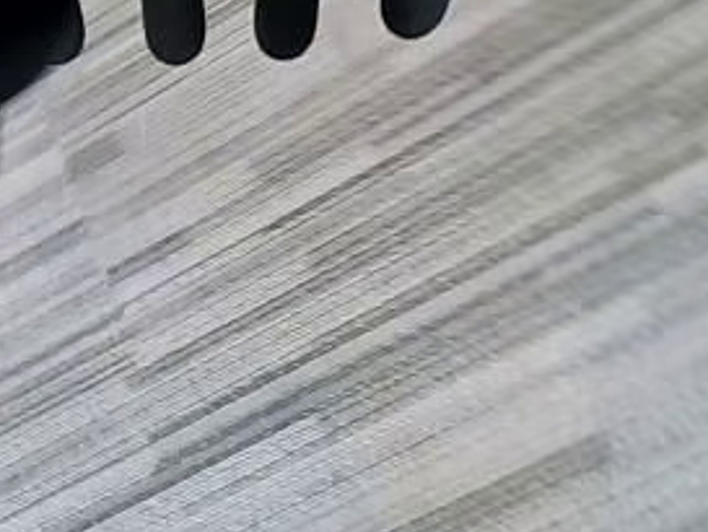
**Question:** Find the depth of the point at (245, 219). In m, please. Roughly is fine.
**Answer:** About 0.66 m

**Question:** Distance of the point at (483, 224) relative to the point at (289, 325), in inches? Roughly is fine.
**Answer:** About 6 in

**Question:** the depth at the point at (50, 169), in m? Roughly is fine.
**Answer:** About 0.68 m

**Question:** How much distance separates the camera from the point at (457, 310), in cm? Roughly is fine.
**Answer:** About 63 cm

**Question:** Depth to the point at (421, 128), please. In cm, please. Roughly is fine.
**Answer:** About 66 cm

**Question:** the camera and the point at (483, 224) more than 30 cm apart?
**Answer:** Yes

